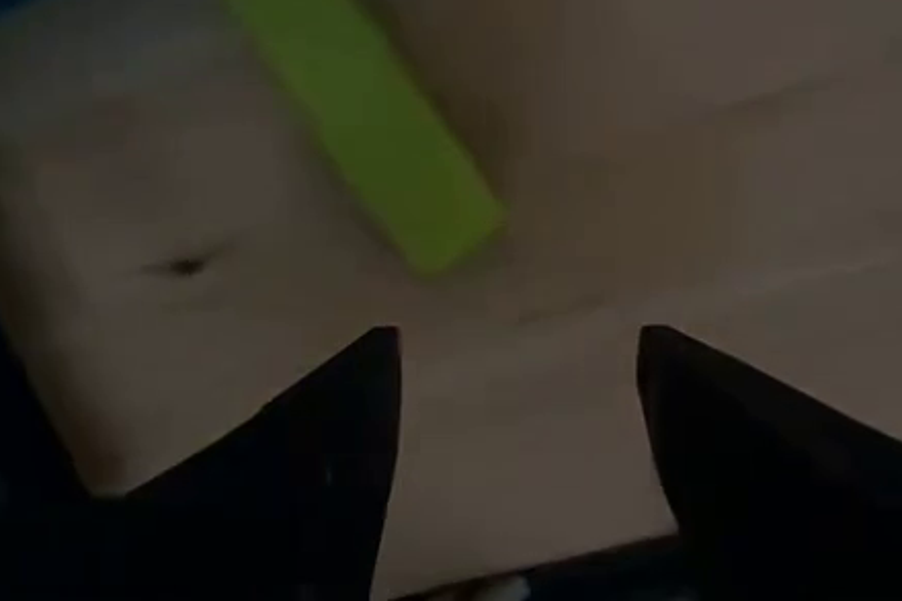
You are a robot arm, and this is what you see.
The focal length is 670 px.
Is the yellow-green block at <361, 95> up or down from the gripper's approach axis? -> up
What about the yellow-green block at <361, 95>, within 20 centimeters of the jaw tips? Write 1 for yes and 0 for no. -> 1
